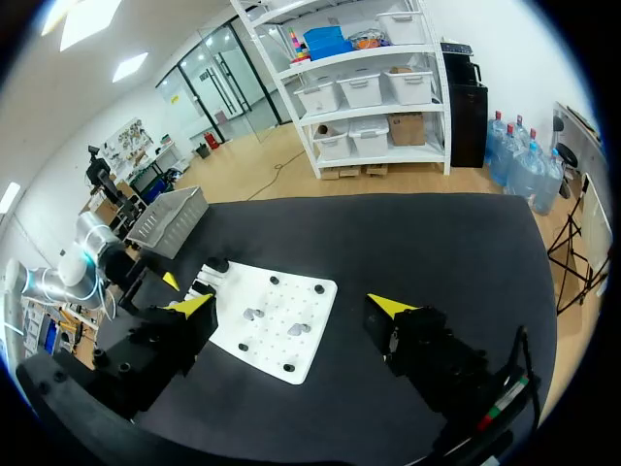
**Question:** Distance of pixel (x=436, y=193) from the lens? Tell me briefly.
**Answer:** Roughly 32.3 cm.

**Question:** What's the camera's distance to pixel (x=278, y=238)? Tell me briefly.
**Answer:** The camera is 40.1 cm from pixel (x=278, y=238).

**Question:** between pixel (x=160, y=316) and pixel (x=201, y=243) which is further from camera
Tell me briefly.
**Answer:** Pixel (x=201, y=243) lies farther out.

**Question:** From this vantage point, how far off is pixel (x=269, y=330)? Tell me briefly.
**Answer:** About 27.2 cm.

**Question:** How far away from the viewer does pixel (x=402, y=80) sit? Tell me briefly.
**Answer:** The camera is 87.9 cm from pixel (x=402, y=80).

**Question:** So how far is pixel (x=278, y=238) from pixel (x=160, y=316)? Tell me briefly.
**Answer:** About 34.0 cm.

